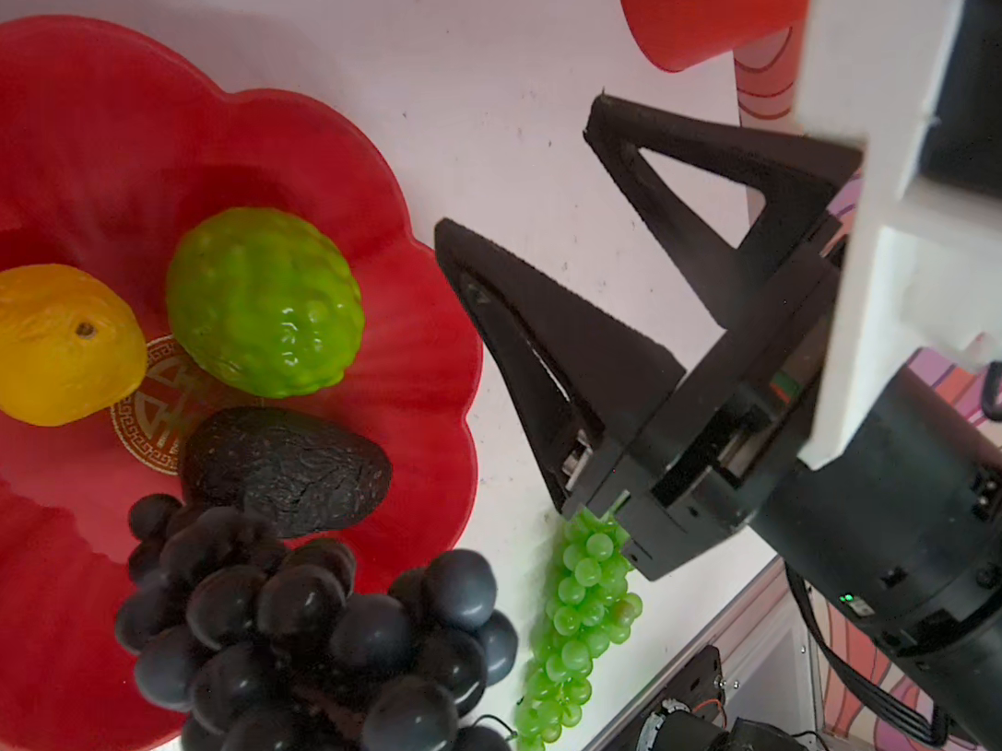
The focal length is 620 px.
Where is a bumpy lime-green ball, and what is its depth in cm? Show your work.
Position in the image: (264, 291)
Edge pixels: (233, 385), (300, 218)
Size in pixels = sqrt((300 - 233)**2 + (385 - 218)**2) = 180 px
True size ~ 6.9 cm
Depth = focal length * true size / size in pixels = 620 * 6.9 / 180 = 23.8 cm
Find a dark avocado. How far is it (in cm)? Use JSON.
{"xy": [269, 461], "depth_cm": 25.4}
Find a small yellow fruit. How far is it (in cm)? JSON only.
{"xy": [48, 337], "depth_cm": 20.1}
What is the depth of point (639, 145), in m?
0.18
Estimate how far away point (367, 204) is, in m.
0.29
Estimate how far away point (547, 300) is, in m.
0.14
